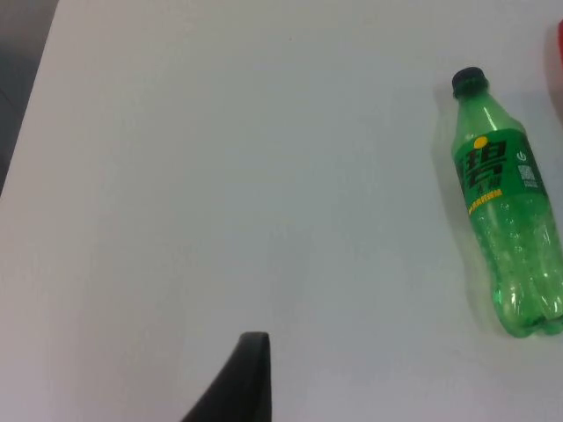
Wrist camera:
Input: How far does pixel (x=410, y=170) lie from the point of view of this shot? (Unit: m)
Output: Approx. 0.488 m.
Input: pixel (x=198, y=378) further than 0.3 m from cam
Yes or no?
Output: Yes.
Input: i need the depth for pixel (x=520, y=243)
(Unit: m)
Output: Approx. 0.396 m.
